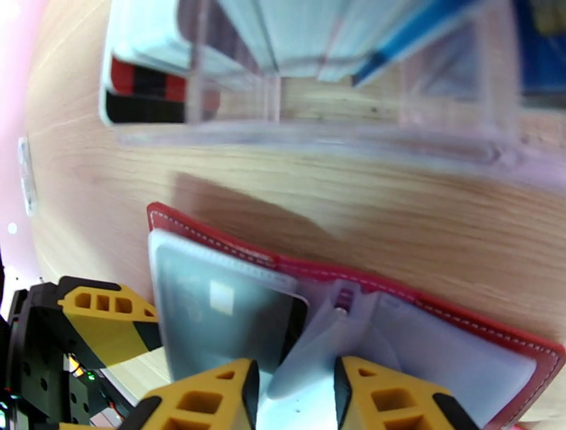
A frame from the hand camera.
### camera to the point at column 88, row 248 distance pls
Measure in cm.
It's roughly 18.9 centimetres from the lens.

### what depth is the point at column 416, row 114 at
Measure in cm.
6.6 centimetres.

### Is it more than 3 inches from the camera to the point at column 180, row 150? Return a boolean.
True

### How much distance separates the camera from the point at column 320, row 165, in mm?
I'd say 82 millimetres.

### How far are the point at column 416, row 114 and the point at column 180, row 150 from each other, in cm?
Best guess: 8.6 centimetres.

